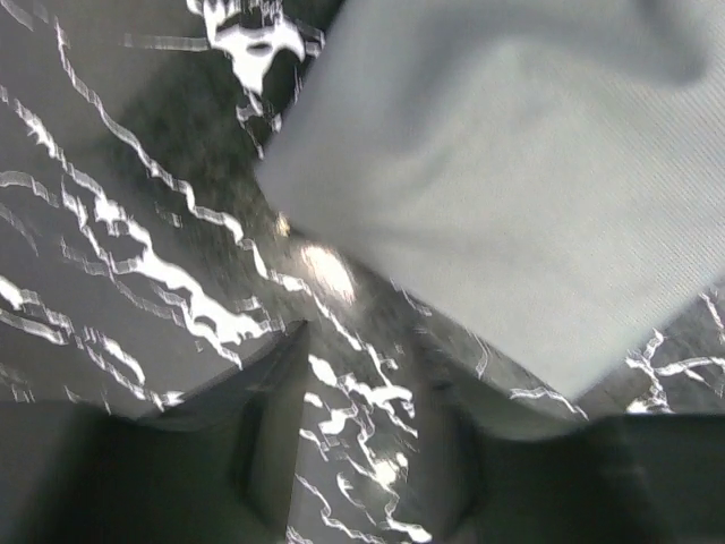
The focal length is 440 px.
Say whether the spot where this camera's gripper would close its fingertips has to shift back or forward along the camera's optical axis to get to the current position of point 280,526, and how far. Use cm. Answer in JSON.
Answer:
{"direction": "back", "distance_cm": 5.0}

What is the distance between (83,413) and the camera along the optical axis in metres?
0.03

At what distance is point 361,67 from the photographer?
14.1cm

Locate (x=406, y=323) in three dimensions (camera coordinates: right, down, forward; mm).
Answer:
(21, 23, 217)

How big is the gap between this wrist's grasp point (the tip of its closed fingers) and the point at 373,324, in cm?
6.7

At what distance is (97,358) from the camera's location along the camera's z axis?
0.712 feet

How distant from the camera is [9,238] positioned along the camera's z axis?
190mm

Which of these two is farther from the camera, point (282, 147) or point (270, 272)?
point (270, 272)

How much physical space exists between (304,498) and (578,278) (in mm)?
204

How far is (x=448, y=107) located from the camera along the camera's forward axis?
13.6 cm

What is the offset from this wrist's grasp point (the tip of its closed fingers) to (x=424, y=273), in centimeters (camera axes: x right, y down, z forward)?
(2.4, -2.0, 1.5)

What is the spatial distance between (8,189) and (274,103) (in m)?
0.12

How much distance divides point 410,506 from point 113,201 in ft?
0.78

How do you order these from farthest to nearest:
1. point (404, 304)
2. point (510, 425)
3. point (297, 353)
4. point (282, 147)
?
1. point (404, 304)
2. point (282, 147)
3. point (297, 353)
4. point (510, 425)

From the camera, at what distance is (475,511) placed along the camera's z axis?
0.06 m

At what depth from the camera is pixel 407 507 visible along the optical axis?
0.894 feet

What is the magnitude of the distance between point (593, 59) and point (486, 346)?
0.454 feet

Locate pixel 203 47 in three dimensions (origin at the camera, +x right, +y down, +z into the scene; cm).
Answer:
(-6.0, -8.5, 16.3)

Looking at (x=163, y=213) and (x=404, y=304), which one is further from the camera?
(x=404, y=304)

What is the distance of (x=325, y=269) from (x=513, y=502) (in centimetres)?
15.7

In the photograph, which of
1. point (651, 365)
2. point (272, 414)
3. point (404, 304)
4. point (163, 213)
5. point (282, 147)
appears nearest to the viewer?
point (272, 414)

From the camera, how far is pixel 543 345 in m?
0.17

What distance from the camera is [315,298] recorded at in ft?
0.69

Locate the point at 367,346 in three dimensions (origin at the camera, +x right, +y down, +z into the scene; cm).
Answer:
(0.2, 3.5, 22.1)

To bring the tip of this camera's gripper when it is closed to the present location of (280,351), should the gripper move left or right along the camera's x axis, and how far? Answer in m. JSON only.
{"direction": "left", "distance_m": 0.019}

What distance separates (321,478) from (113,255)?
167 mm

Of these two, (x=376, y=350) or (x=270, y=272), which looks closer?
(x=270, y=272)
